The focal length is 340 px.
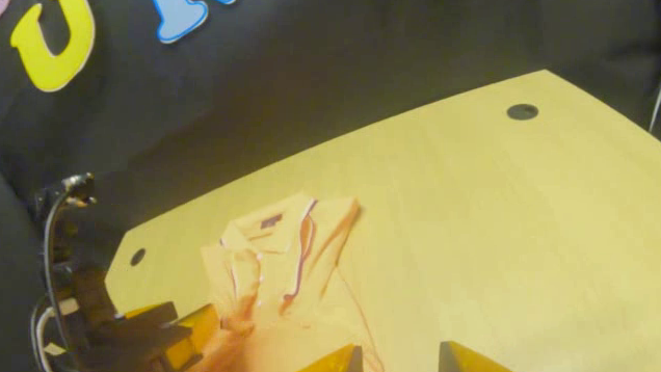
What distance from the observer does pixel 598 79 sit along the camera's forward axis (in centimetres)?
49.4

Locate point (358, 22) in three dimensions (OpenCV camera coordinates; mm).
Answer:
(35, -337, 537)

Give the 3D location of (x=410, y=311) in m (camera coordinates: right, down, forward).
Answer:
(0.075, 0.140, 0.300)

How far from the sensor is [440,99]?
65.0 centimetres

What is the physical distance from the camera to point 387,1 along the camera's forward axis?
1.661ft

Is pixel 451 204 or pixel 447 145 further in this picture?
pixel 447 145

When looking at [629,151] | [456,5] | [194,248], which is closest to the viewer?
[629,151]

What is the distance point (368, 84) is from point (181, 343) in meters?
0.580

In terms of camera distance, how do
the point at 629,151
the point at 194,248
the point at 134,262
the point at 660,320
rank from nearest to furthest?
the point at 660,320
the point at 629,151
the point at 194,248
the point at 134,262

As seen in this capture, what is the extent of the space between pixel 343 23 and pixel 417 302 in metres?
0.526

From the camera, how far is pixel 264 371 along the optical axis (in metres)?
0.305

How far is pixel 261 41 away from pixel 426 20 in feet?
1.003

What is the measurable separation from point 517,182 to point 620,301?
22.5cm

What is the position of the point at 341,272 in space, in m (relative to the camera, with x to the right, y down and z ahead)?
(0.011, 0.120, 0.396)

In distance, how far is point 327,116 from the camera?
68.0 cm

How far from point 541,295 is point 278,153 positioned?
2.032ft

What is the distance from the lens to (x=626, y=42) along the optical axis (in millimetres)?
407

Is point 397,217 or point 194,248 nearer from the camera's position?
point 397,217

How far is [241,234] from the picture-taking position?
560mm

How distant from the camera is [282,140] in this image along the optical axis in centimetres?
71.8

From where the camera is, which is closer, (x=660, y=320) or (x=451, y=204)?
(x=660, y=320)

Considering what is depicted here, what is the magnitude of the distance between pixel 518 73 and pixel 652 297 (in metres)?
0.593

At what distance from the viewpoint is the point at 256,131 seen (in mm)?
698
